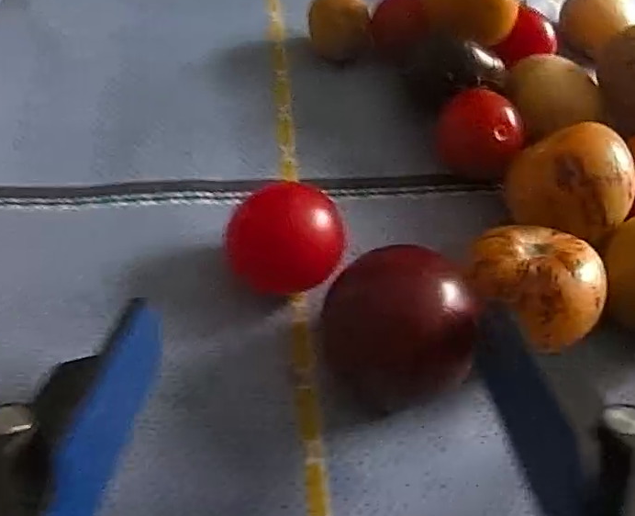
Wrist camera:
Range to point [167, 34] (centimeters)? 22.5 cm
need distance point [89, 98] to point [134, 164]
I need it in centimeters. 4.2 cm
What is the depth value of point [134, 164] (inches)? 7.2 in
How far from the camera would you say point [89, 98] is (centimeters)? 20.0 cm
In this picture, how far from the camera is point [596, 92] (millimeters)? 186 mm
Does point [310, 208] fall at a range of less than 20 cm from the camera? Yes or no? Yes
